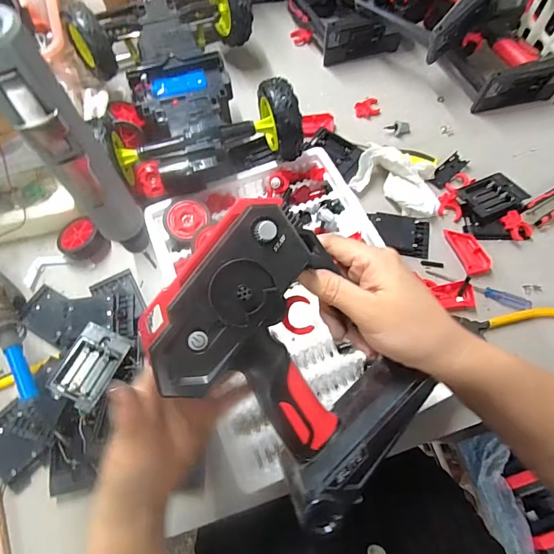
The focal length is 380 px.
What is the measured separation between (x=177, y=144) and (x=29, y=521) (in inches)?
16.82

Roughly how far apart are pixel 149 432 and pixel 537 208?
527 mm

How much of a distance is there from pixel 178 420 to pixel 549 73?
2.139ft

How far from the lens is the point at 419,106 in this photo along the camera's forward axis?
59.2cm

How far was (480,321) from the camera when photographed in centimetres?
45.5

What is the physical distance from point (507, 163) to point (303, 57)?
36.7cm

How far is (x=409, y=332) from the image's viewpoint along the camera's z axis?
242mm

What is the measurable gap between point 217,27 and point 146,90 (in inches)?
7.18

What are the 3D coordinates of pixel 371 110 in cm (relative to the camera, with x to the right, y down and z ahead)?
(14.6, -25.5, 58.9)

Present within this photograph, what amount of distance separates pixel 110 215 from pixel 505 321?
43.6 cm

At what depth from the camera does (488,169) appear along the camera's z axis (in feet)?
1.774

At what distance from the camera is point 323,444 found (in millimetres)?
277

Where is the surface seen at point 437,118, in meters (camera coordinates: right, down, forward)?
(0.244, -0.241, 0.584)

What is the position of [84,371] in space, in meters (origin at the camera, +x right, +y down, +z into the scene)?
(-0.208, 0.102, 0.414)

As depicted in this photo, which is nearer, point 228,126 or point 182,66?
point 228,126

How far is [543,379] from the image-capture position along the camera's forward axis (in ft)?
0.872

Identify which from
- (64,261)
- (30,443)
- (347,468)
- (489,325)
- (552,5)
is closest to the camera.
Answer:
(347,468)

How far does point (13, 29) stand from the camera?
0.166 meters

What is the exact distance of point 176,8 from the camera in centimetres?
56.1

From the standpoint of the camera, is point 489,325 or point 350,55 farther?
point 350,55

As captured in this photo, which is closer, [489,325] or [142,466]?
[142,466]

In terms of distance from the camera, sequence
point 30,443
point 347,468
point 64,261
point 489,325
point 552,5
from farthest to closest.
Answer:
point 552,5 > point 64,261 > point 489,325 > point 30,443 > point 347,468

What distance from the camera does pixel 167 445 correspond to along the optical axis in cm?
26.7
